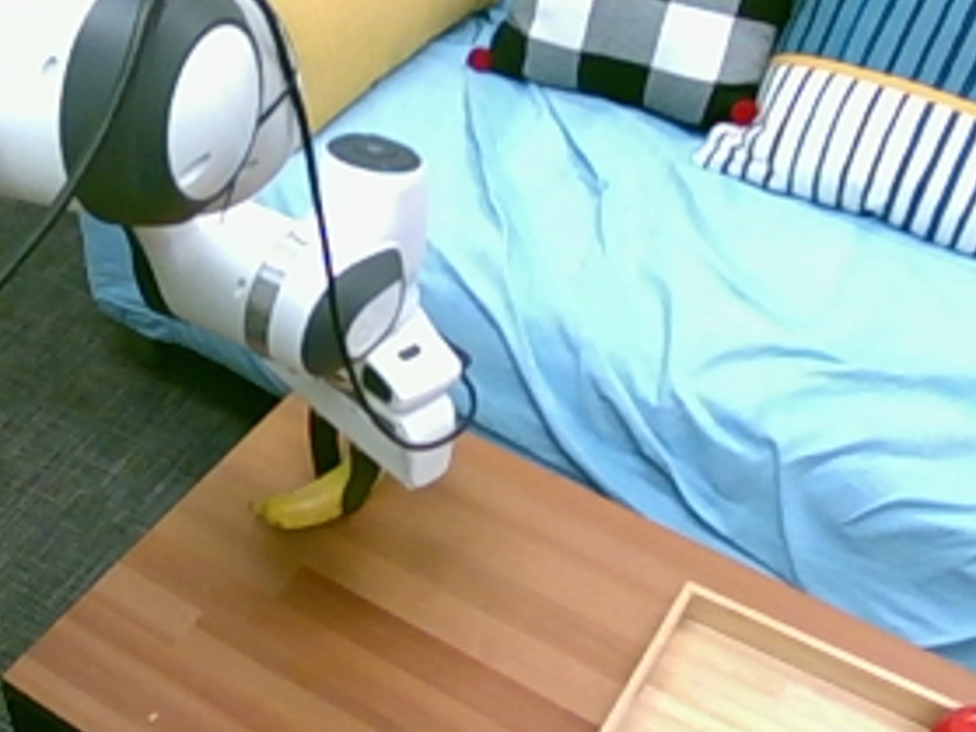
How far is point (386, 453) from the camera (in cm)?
110.6
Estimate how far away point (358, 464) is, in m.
1.16
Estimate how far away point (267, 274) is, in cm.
94.3
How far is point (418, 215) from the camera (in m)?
0.99
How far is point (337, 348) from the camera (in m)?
0.94
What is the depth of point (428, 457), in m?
1.08
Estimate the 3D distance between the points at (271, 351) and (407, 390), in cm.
12.4
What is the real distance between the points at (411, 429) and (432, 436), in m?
0.02
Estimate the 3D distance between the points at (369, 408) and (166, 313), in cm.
19.7
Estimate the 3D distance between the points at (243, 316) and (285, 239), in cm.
5.9
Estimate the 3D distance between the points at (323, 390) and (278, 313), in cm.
20.8
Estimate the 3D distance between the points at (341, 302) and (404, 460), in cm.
19.9
